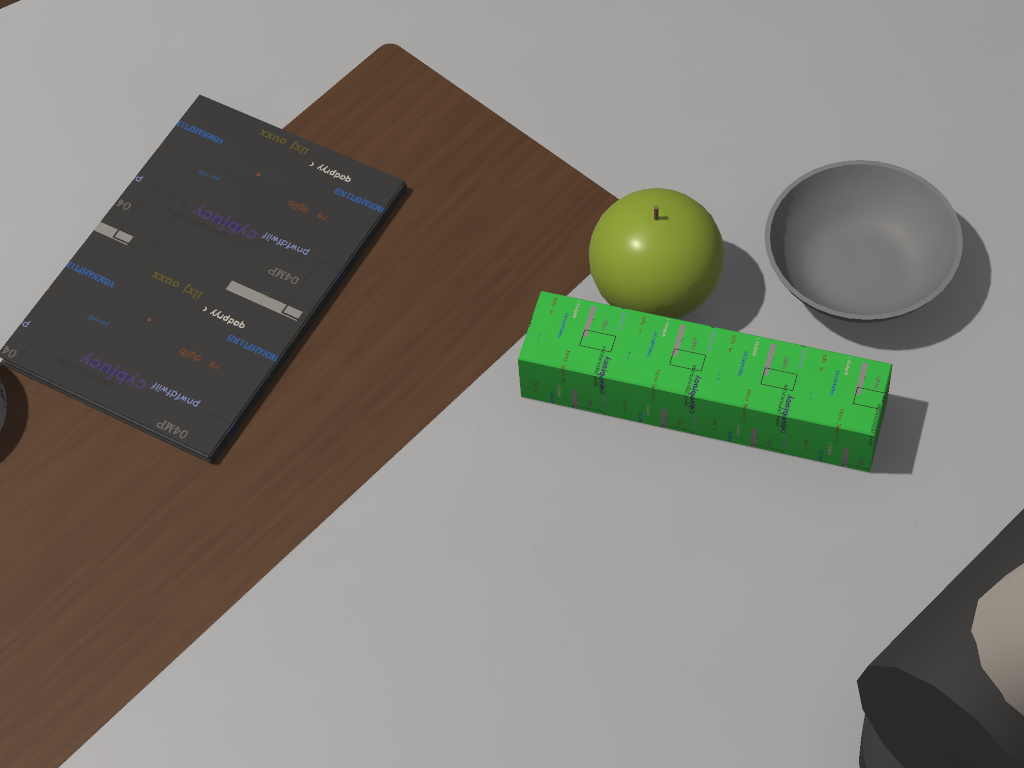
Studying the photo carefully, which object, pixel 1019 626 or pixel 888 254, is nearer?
pixel 1019 626

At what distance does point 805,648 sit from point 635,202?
264 mm

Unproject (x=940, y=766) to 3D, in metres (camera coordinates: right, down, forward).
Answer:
(0.198, 0.177, 1.161)

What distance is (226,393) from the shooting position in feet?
4.581

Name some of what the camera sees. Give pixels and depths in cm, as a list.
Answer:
- book (203, 277): 144.0 cm
- box (705, 380): 134.9 cm

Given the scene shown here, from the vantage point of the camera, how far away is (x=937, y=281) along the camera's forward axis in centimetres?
140.0

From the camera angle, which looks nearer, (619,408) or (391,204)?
(619,408)

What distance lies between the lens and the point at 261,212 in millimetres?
1463

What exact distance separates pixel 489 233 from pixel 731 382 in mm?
192

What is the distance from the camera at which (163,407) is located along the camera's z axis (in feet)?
4.572

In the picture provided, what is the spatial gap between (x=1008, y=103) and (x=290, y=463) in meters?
0.480

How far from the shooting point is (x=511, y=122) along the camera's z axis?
1.502 meters

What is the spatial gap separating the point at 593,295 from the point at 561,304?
0.177 ft

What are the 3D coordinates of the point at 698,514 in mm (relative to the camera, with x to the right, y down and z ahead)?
(100, 70, 1350)

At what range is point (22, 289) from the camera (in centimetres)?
145.4

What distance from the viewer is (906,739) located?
1169 mm

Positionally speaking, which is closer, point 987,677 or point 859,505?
point 987,677

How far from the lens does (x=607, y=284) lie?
4.536ft
